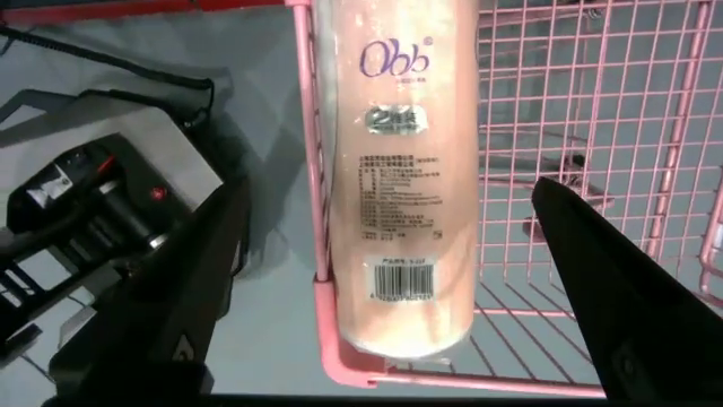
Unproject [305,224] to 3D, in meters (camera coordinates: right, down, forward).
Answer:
(-0.145, 0.055, 0.999)

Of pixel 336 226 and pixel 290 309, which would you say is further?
pixel 290 309

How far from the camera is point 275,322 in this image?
1.127 meters

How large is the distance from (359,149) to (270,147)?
78.7 centimetres

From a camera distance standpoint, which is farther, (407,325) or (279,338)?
(279,338)

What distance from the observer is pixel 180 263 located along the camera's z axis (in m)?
0.087

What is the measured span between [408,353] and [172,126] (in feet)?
2.144

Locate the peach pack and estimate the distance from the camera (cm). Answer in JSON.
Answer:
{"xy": [394, 136], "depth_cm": 17.3}

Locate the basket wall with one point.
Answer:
(314, 187)

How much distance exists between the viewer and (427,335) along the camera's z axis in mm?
199

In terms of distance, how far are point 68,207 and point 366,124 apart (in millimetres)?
835

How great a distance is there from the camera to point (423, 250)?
186 millimetres

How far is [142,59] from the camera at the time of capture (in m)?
0.853

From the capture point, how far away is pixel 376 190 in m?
0.182

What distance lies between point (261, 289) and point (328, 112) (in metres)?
0.981

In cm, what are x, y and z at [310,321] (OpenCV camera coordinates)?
(-14.8, 35.5, 111.8)

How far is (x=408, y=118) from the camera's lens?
170 mm

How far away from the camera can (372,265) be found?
193mm
